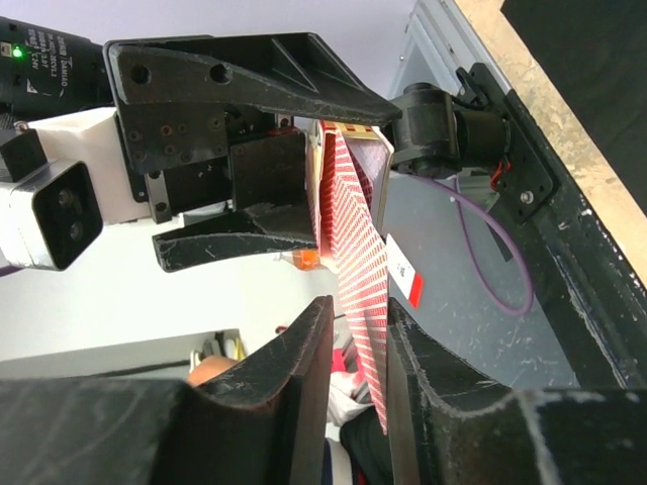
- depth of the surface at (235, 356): 8.4 ft
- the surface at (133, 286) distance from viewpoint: 8.7 ft
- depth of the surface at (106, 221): 0.8 ft
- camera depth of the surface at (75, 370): 8.4 ft
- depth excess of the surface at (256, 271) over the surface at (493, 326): 7.4 ft
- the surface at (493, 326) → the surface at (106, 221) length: 1.5 ft
